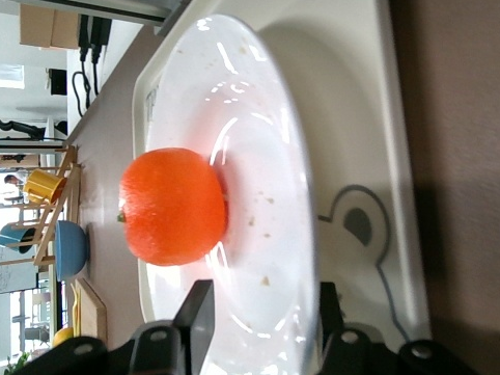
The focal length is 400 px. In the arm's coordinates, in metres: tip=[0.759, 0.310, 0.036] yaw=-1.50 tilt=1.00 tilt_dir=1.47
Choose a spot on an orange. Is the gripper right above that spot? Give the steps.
Orange: pixel (170, 192)
Where the gripper would land: (334, 289)
Gap right in the image ≈ -0.089 m
Gap up in the image ≈ 0.042 m
Image right, in the arm's axes = (cos(yaw), sin(yaw)) = (cos(-1.50), sin(-1.50)) = (0.071, -0.997)
Image up, in the arm's axes = (-sin(yaw), cos(yaw)) = (0.997, 0.071)
Move = gap right × image right + gap up × image up = -0.089 × (0.071, -0.997) + 0.042 × (0.997, 0.071) = (0.036, 0.092) m
New position = tip + move = (0.759, 0.310) + (0.036, 0.092) = (0.795, 0.402) m
Length of the move = √(0.036² + 0.092²) = 0.099 m
Lined up (within 0.02 m)? 0.099 ≥ 0.02, so no
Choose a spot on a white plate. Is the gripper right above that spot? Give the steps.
White plate: pixel (223, 105)
Where the gripper would land: (334, 289)
Gap right in the image ≈ -0.083 m
Gap up in the image ≈ 0.095 m
Image right, in the arm's axes = (cos(yaw), sin(yaw)) = (cos(-1.50), sin(-1.50)) = (0.071, -0.997)
Image up, in the arm's axes = (-sin(yaw), cos(yaw)) = (0.997, 0.071)
Move = gap right × image right + gap up × image up = -0.083 × (0.071, -0.997) + 0.095 × (0.997, 0.071) = (0.089, 0.089) m
New position = tip + move = (0.759, 0.310) + (0.089, 0.089) = (0.848, 0.399) m
Length of the move = √(0.089² + 0.089²) = 0.126 m
Lined up (within 0.02 m)? 0.126 ≥ 0.02, so no
